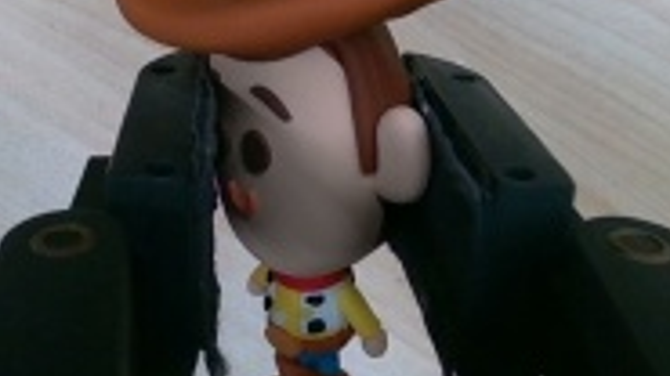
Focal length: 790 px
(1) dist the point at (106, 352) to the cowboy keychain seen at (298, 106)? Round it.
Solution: The distance from the point at (106, 352) to the cowboy keychain seen at (298, 106) is 4 cm.
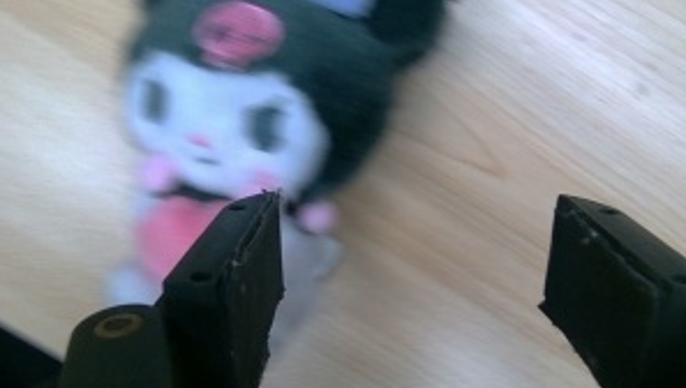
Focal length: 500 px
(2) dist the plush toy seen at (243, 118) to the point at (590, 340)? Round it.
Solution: The distance from the plush toy seen at (243, 118) to the point at (590, 340) is 9 cm.
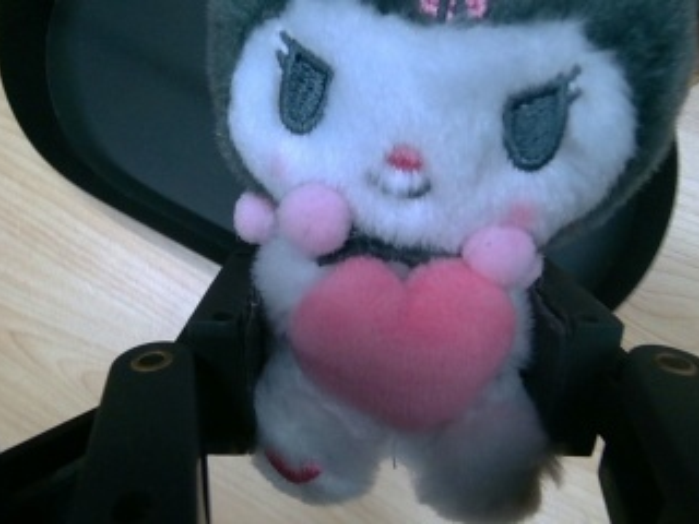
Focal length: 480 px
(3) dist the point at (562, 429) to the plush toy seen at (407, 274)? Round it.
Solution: The distance from the point at (562, 429) to the plush toy seen at (407, 274) is 4 cm.
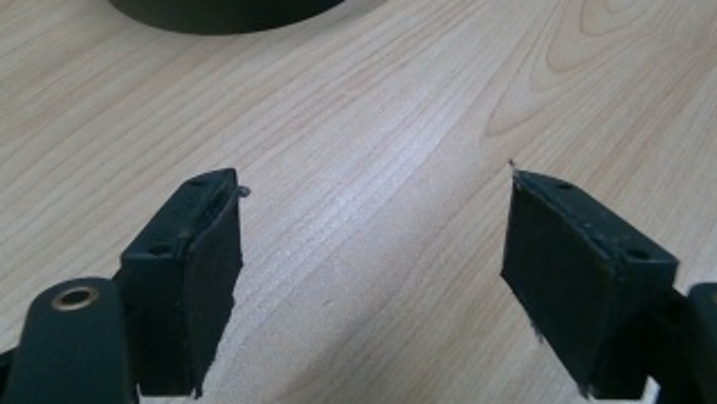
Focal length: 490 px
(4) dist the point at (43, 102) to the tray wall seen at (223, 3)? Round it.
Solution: The distance from the point at (43, 102) to the tray wall seen at (223, 3) is 8 cm.
